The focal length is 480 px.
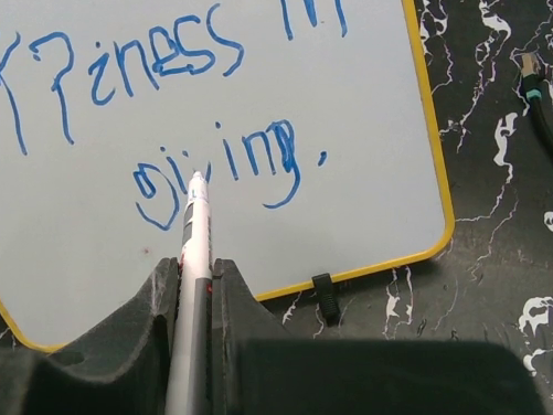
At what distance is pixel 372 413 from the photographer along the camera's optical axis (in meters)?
0.03

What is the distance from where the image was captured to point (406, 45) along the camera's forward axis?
10.90 inches

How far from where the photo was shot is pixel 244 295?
0.360 feet

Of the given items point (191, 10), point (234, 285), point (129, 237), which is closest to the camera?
point (234, 285)

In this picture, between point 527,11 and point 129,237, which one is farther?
point 527,11

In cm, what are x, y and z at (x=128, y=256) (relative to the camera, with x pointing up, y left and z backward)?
(-3.6, 10.8, -33.8)

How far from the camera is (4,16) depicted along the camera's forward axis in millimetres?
260

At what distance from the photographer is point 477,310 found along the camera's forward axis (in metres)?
0.35

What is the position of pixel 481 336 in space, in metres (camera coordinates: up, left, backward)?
(-0.088, -0.138, -0.341)

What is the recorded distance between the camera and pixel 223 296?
0.346 feet

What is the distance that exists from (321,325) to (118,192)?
179 millimetres

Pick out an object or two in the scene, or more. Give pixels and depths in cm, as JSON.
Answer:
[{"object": "white marker", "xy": [193, 263], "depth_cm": 13.4}, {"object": "whiteboard", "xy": [86, 242], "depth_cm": 33.0}]

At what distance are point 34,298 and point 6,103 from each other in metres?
0.15

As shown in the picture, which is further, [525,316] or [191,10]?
[525,316]

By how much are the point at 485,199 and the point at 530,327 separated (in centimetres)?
9.9

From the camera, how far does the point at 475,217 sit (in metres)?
0.38

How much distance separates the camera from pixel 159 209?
322 mm

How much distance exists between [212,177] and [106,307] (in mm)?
140
